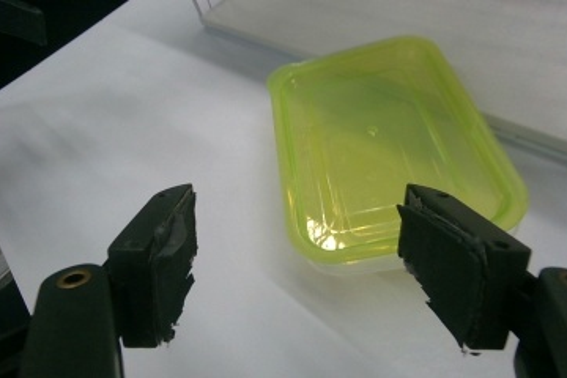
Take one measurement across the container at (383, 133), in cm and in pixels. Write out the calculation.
True size ≈ 11.3 cm
Edge pixels: (280, 182), (488, 130)
Apparent size = √((488 − 280)² + (182 − 130)²) = 214 px
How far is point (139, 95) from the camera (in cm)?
36.6
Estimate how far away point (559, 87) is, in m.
0.219
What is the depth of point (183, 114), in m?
0.329
